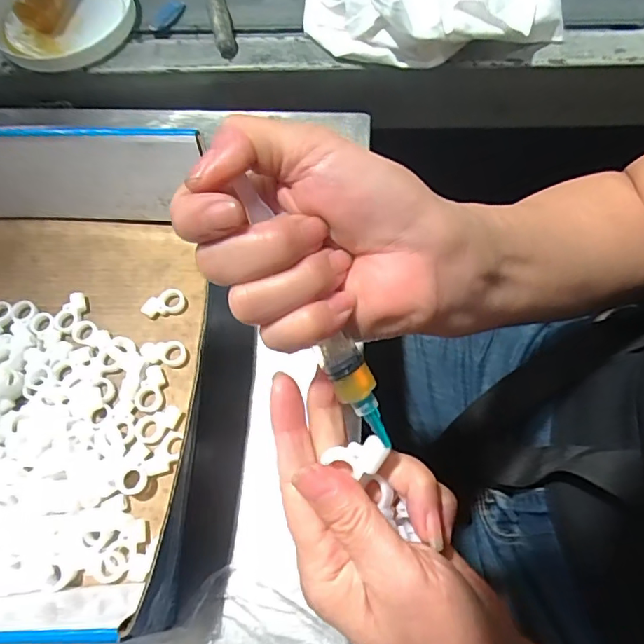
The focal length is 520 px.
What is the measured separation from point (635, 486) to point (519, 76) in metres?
0.34

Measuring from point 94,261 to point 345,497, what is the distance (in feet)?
0.97

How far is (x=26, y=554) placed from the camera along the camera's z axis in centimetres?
31.4

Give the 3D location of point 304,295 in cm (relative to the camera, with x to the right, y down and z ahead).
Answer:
(-0.6, -1.0, 18.6)

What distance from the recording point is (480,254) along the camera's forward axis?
0.685 ft

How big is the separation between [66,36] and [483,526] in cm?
56.0

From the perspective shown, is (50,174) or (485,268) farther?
(50,174)

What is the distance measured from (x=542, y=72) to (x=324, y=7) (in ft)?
0.66

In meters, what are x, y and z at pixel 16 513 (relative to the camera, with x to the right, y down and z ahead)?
(-0.182, 0.114, 0.324)

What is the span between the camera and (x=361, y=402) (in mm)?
207

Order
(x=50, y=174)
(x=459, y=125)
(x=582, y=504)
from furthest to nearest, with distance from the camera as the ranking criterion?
(x=459, y=125), (x=50, y=174), (x=582, y=504)

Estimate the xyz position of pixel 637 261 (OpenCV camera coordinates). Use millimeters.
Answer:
(180, -35, 290)

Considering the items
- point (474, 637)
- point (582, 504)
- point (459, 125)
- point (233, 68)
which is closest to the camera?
point (474, 637)

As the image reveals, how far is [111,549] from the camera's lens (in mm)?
322

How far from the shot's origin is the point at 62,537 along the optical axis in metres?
0.32

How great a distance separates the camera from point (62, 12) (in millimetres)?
466

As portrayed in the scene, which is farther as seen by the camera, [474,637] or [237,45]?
[237,45]

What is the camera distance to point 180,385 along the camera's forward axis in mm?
366

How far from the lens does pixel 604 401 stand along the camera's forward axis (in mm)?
347

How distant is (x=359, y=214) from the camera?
188mm

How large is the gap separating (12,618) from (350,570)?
0.21 m

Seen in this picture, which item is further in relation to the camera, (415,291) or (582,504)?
(582,504)

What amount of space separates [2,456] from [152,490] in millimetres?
96
